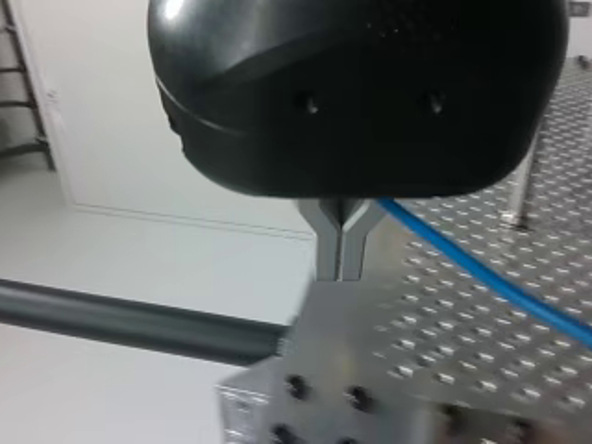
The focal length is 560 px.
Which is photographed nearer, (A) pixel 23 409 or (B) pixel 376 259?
(B) pixel 376 259

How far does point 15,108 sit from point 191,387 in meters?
1.252

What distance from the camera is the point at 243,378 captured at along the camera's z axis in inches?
11.91

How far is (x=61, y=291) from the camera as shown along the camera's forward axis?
1.268 ft

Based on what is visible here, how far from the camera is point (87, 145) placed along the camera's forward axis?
1.630m

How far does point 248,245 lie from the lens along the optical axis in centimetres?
159.5

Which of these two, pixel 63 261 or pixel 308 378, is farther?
pixel 63 261

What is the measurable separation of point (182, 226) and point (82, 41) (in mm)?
563

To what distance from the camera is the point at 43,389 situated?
1.155 meters

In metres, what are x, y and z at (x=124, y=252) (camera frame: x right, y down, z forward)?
(-0.475, 0.085, 1.561)

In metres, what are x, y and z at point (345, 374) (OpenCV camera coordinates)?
(0.025, 0.077, 0.282)

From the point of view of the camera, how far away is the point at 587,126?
0.569 m

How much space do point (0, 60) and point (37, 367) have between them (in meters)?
1.085

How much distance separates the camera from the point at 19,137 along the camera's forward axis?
6.402ft

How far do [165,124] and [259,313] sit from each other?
1.920ft

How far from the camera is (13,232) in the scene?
5.454ft

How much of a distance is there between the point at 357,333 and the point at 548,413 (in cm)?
10.0

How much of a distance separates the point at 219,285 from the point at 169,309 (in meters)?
1.069

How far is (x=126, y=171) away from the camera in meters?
1.644

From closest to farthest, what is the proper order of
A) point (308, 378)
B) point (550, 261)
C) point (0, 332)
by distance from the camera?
point (308, 378)
point (550, 261)
point (0, 332)

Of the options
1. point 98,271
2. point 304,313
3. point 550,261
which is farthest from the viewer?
point 98,271

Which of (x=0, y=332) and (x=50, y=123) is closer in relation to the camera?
(x=0, y=332)

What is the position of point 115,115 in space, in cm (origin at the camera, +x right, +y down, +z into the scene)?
(-49.4, -29.1, 155.3)
